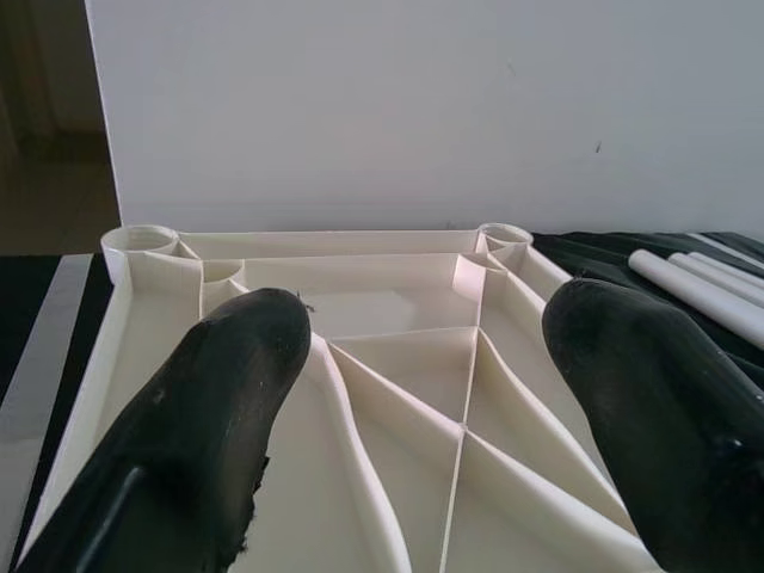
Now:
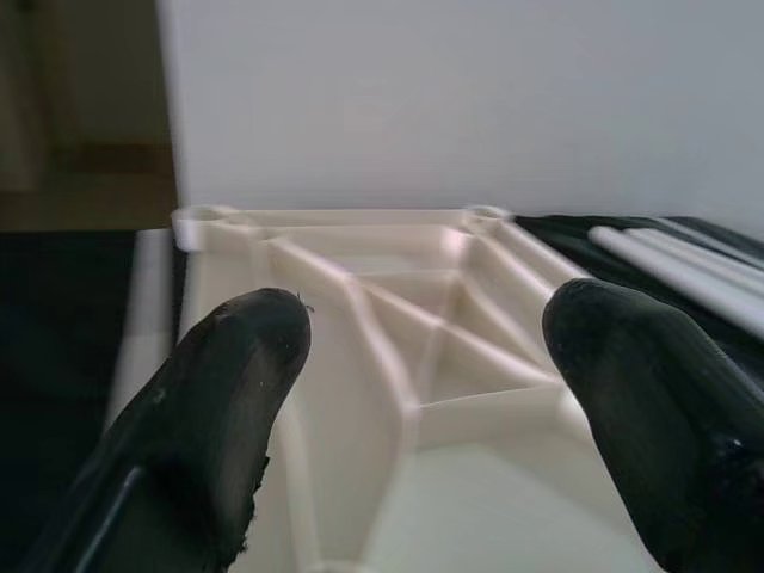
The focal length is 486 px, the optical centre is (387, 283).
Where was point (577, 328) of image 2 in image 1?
on the gripper
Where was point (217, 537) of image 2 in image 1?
on the gripper
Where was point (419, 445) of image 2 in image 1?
out of view
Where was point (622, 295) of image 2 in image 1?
on the gripper
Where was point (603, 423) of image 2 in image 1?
on the gripper
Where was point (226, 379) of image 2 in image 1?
on the gripper
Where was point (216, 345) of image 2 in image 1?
on the gripper
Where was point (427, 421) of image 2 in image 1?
out of view
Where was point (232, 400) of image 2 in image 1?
on the gripper
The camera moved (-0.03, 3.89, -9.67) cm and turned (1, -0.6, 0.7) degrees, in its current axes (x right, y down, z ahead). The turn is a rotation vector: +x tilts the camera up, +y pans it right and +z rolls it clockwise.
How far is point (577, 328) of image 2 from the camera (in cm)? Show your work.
Match in image 1: it moves with the camera, so can't triangulate
Estimated depth ≈ 8.9 cm
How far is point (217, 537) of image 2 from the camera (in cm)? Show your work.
Match in image 1: it moves with the camera, so can't triangulate
Estimated depth ≈ 6.4 cm
